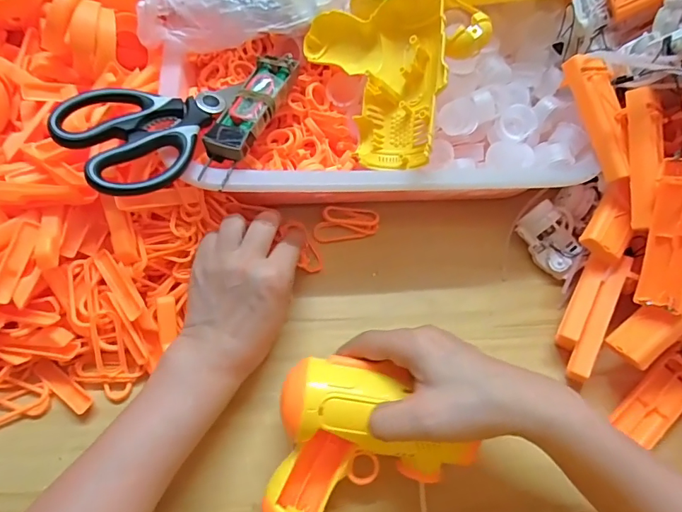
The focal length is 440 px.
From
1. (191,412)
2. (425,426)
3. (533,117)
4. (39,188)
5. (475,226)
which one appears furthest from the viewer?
(475,226)

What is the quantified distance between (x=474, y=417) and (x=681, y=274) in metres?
0.195

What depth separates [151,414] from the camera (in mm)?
286

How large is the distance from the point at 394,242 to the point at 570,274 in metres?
0.159

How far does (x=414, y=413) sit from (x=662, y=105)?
318mm

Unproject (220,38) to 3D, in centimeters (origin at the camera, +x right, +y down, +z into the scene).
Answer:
(-10.0, -18.1, 36.7)

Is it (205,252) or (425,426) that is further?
(205,252)

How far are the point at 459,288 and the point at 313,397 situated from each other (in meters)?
0.180

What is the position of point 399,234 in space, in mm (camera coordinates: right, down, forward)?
(56, -20, 418)

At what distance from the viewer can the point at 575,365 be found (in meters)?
0.352

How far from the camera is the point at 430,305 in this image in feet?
1.292

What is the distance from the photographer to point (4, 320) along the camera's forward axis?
0.327 meters

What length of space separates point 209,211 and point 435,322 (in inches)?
8.59

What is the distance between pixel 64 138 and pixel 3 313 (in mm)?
142

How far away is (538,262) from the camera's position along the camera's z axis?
0.407m

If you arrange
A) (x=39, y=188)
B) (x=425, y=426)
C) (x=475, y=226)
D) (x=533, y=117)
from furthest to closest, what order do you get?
1. (x=475, y=226)
2. (x=533, y=117)
3. (x=39, y=188)
4. (x=425, y=426)

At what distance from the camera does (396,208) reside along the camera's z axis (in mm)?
423

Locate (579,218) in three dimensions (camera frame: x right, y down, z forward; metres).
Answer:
(0.223, -0.035, 0.413)

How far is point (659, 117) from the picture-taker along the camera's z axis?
1.121 ft

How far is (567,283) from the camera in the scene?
0.392 metres

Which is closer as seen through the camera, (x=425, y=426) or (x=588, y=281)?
(x=425, y=426)

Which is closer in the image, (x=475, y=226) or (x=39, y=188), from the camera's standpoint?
(x=39, y=188)

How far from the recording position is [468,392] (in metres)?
0.260
